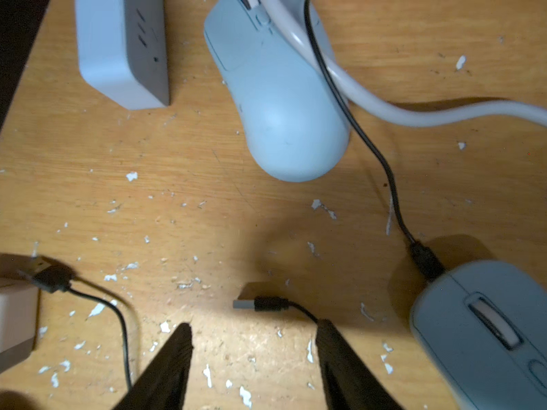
Relative to the end effector, the power strip @ column 120, row 27 falls on the left.
For the fingertips to be even with the power strip @ column 120, row 27, the arm must advance 66 millimetres.
